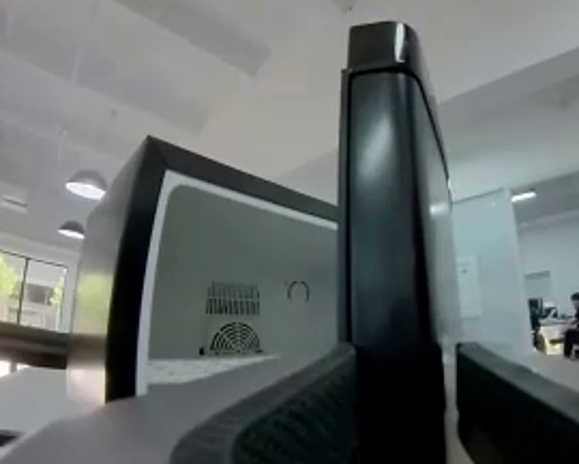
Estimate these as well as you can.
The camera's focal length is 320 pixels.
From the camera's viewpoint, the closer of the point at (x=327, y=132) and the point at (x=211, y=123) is the point at (x=327, y=132).
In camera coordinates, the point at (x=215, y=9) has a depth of 2.92 m.
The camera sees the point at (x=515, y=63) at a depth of 1.18 m.
